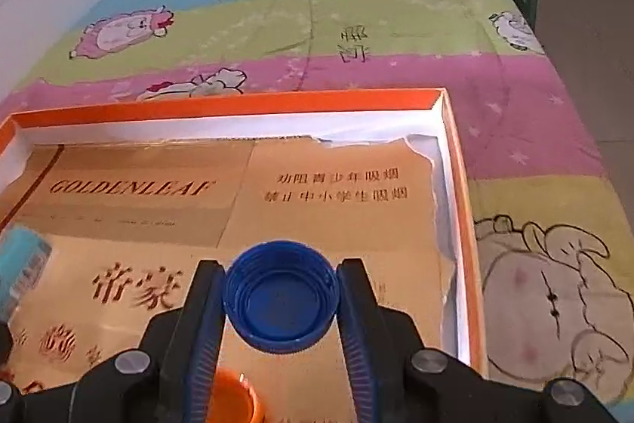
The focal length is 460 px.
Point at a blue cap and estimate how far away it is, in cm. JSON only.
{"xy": [281, 288], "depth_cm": 12.2}
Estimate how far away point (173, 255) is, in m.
0.22
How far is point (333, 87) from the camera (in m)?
0.32
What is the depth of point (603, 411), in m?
0.05
